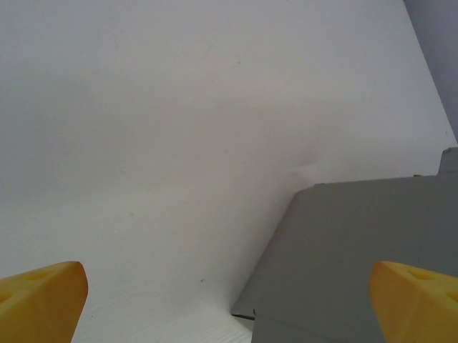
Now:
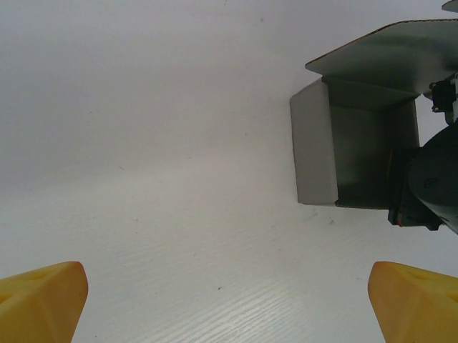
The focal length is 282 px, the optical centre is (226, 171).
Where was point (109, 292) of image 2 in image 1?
[106, 276]
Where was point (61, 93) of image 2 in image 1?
[78, 108]
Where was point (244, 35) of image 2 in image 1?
[226, 74]
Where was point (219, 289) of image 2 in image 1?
[202, 281]
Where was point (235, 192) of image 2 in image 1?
[217, 198]
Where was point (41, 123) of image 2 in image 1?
[60, 130]
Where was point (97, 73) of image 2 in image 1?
[108, 95]
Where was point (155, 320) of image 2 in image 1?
[145, 304]
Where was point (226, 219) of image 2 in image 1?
[209, 220]
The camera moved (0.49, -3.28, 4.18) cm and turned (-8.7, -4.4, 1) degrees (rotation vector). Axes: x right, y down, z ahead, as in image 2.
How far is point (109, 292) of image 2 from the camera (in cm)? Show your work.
Same point in image 1: (106, 276)
Lens distortion: small
Corrected for the turn = (106, 276) rotated by (8.7, 4.4, -1) degrees = (137, 229)
Parallax in y = 229 - 292 = -63 px
Pixels from centre = 229 - 171 = 58 px
Depth = (focal length * move down - pixels from centre * move ahead) / parallax = (282 * (-3.28) - 58 * 4.18) / (-63) = (-924.96 - 242.44) / (-63) = -1167.4 / (-63) = 18.5 cm
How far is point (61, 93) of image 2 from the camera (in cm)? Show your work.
Same point in image 1: (78, 108)
Lens distortion: small
Corrected for the turn = (78, 108) rotated by (8.7, 4.4, -1) degrees = (97, 67)
Parallax in x = 97 - 61 = 36 px
Pixels from centre = 97 - 226 = -129 px
Depth = (focal length * move right - pixels from centre * move ahead) / parallax = (282 * 0.49 - (-129) * 4.18) / 36 = (138.18 - (-539.22)) / 36 = 677.4 / 36 = 18.8 cm
